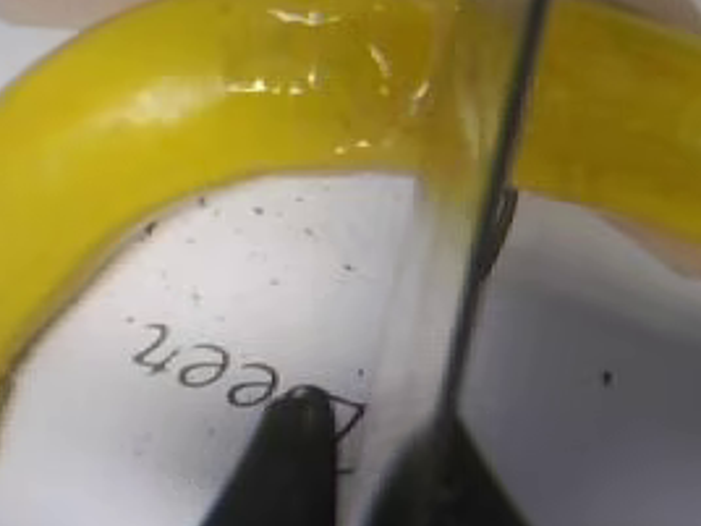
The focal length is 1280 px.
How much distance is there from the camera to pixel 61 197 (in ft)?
0.666

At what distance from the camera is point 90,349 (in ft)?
0.760

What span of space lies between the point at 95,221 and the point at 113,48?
28 mm

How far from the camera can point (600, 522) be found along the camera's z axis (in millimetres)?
229

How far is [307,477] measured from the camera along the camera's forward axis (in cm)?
10.3

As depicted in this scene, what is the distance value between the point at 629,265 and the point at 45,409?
106 mm

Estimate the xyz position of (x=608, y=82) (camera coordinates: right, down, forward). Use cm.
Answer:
(3.9, -2.7, 19.4)

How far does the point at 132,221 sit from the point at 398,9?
5.5 cm

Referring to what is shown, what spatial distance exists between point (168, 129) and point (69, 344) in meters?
0.053

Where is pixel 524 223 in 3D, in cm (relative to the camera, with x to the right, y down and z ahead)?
(3.1, -0.7, 22.8)

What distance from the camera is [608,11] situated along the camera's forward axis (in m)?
0.202

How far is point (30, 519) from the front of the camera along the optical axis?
9.16 inches

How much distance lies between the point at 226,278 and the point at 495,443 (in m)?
0.056

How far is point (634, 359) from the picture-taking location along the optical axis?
0.228 meters

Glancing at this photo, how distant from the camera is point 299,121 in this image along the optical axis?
198 mm

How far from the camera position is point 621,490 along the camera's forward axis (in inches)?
9.00

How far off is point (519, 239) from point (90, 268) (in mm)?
75

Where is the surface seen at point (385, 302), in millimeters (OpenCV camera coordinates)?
(6, 7, 229)
